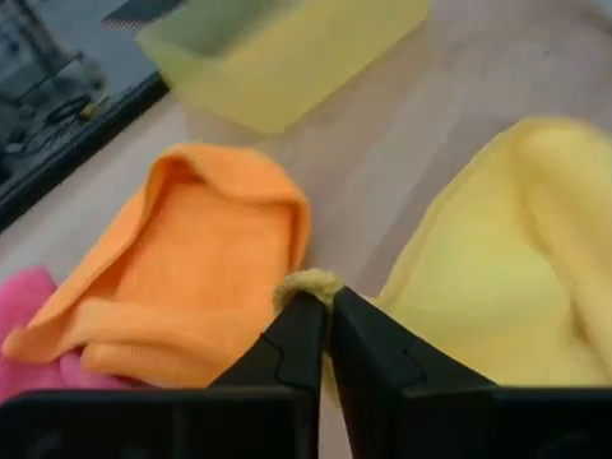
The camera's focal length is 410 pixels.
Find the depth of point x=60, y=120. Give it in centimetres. roughly 248.1 cm
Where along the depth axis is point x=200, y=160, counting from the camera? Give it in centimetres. roughly 26.6 cm
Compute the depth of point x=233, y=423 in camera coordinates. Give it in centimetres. roughly 3.5 cm
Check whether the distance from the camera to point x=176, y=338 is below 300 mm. yep
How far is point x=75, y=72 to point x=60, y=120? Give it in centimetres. roughly 56.2 cm
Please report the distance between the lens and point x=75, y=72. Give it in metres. roughly 2.824 m
